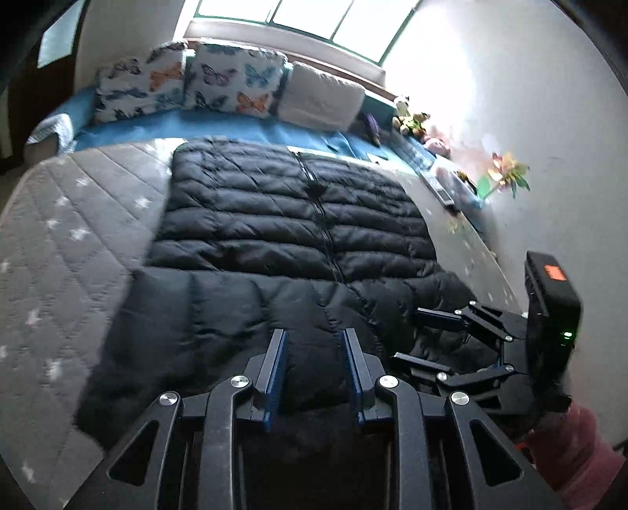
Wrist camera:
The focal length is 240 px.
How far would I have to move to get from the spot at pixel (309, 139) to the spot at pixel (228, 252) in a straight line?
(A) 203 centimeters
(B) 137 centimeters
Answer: (B)
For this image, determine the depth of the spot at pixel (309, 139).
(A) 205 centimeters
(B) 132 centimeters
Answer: (B)
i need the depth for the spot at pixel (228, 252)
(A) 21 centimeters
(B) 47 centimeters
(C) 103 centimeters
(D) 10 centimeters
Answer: (A)
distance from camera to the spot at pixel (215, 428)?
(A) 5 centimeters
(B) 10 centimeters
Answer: (A)
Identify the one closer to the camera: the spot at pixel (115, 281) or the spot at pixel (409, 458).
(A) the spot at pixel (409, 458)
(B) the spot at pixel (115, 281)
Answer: (A)
